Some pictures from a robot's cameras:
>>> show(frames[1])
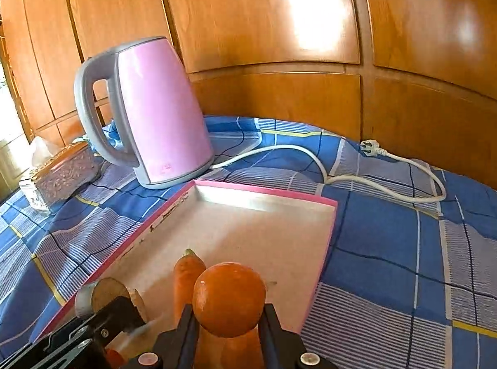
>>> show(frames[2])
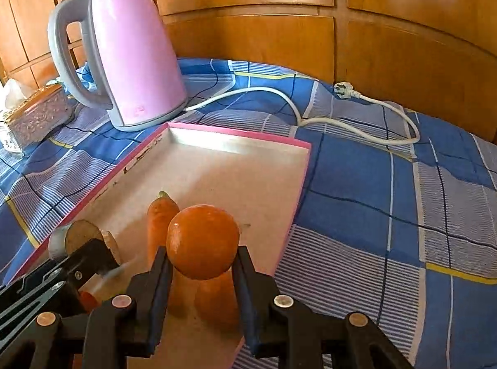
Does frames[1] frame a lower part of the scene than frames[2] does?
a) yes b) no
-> b
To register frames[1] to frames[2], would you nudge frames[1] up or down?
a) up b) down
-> a
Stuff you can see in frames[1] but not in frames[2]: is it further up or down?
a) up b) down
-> a
